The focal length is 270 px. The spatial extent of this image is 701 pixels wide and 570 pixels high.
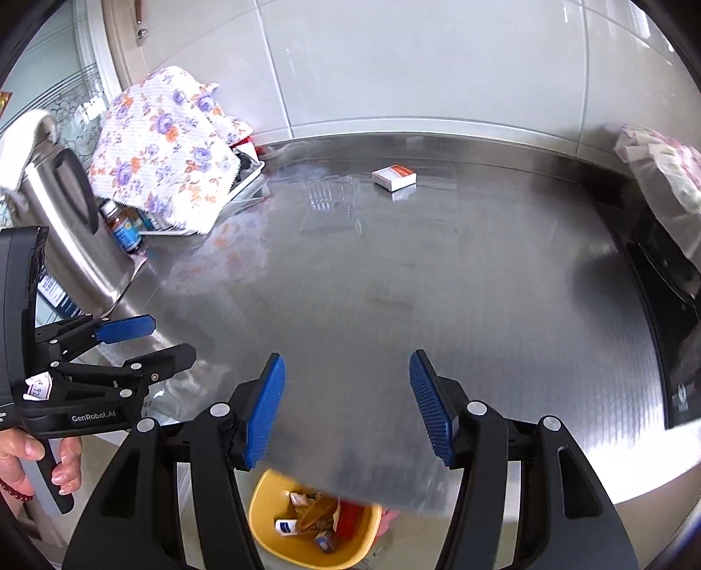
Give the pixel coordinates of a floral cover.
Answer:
(662, 171)

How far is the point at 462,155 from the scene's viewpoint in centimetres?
42.3

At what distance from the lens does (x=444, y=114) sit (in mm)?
383

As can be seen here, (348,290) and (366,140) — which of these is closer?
(348,290)

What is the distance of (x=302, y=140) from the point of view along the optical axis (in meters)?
0.501

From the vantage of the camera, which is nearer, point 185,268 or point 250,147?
point 185,268

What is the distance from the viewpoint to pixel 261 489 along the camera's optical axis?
37.4cm

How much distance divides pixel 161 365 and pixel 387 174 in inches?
14.83

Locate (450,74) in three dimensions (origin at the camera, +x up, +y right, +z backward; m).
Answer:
(0.356, 0.167, -0.321)

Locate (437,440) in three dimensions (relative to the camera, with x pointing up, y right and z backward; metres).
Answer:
(-0.049, 0.028, -0.073)

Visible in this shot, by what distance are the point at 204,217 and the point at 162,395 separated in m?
0.299

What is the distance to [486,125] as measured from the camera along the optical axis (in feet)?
1.210

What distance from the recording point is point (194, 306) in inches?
11.46

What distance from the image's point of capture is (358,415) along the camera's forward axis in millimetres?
186

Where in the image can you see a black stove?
(666,307)

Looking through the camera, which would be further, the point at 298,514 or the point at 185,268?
the point at 298,514

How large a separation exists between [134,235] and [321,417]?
53.2 centimetres

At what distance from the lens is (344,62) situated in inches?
13.89

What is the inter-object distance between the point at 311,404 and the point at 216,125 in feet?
1.800

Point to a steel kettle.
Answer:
(70, 228)
